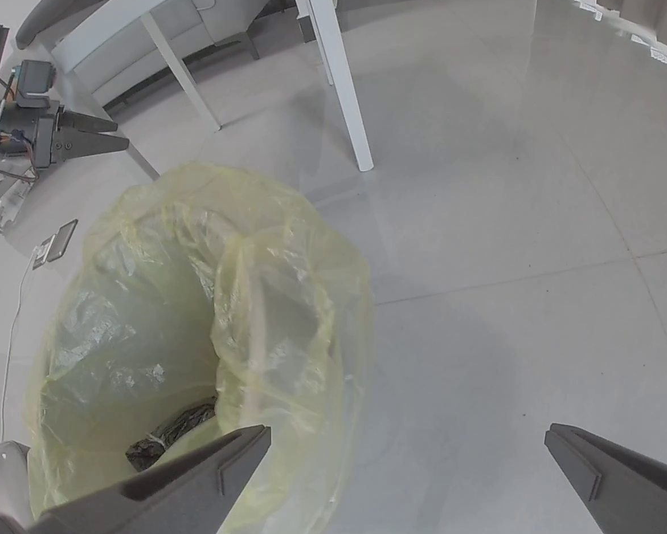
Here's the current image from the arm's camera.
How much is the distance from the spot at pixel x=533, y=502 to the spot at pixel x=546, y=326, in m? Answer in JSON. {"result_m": 0.206}
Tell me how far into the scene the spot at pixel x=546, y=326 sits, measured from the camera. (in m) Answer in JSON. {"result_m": 0.291}
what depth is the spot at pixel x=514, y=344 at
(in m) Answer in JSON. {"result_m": 0.297}
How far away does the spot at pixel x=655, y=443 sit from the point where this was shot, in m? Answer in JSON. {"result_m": 0.173}
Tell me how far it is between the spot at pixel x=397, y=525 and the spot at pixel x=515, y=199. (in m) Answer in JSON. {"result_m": 0.465}
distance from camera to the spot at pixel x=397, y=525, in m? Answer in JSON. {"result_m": 0.248}
